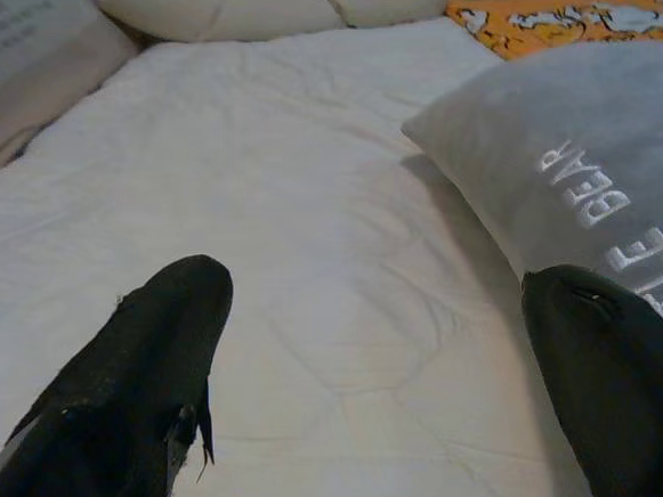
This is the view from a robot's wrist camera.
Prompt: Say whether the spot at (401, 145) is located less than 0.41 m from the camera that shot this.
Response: no

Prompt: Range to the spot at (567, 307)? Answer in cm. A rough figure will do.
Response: 8 cm

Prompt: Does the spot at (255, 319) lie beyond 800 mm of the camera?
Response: no

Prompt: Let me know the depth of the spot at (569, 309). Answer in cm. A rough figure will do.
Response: 8 cm

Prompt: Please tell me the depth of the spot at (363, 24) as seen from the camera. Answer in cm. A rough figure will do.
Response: 98 cm

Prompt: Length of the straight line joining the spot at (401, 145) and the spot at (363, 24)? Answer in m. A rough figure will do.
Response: 0.56 m

